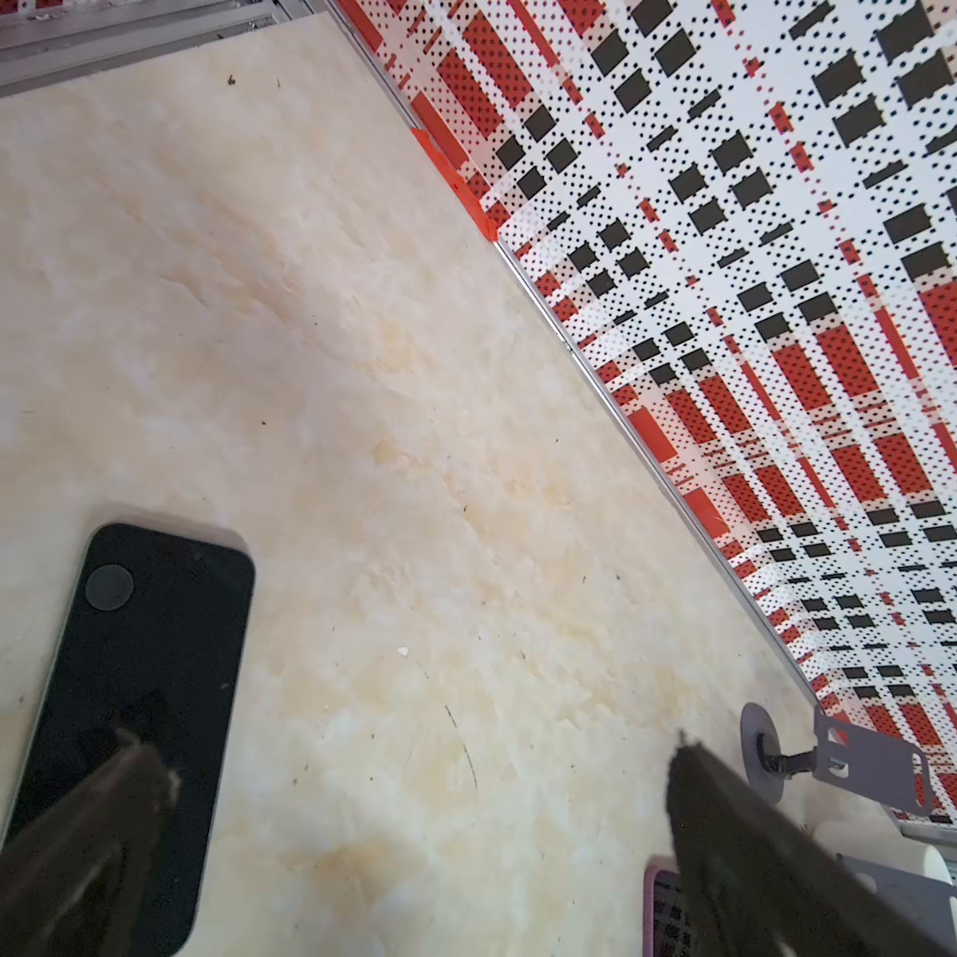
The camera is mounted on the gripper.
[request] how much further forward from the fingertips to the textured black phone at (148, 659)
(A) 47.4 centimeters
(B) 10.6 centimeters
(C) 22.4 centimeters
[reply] (B)
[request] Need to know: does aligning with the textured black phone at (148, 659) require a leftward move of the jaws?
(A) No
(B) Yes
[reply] (B)
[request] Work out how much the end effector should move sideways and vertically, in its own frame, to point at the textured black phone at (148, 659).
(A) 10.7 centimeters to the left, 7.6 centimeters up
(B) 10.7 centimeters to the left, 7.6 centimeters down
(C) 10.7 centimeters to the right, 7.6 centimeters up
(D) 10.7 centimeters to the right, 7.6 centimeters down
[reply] (B)
